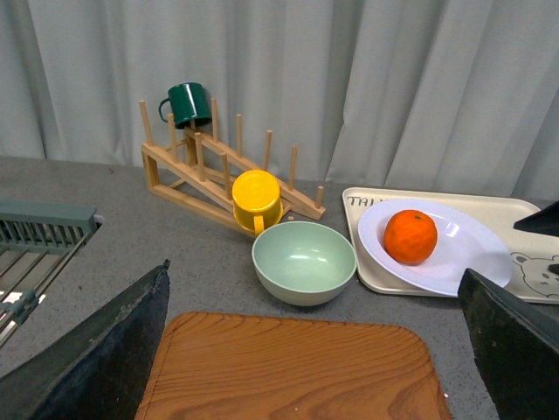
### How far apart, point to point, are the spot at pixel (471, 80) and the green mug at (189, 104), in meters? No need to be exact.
0.51 meters

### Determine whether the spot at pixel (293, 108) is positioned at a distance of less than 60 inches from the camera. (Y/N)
Y

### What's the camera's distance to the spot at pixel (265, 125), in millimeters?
686 millimeters

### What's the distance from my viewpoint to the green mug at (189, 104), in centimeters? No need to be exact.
64 centimeters

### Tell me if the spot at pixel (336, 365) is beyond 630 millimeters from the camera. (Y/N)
N

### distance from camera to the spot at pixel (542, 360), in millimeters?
71 millimeters

